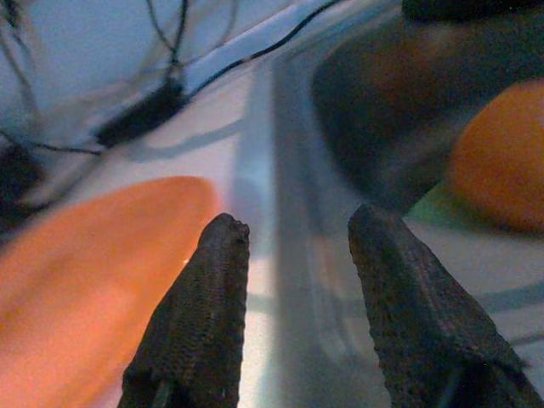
The point at (318, 241) is how far from the camera, in centimeters?
Approx. 15.3 centimeters
Ranking the point at (230, 131) and the point at (204, 49) by distance from the camera, which comes out farther?
The point at (204, 49)
How far away does the point at (212, 316) sit from the point where this was shot, in centimeters?
Approx. 6.3 centimeters
From the viewpoint of this shot, is the point at (158, 17) under 25 centimeters away?
No
What's the camera depth reading for the point at (17, 146), in centimeters?
Approx. 51.1 centimeters
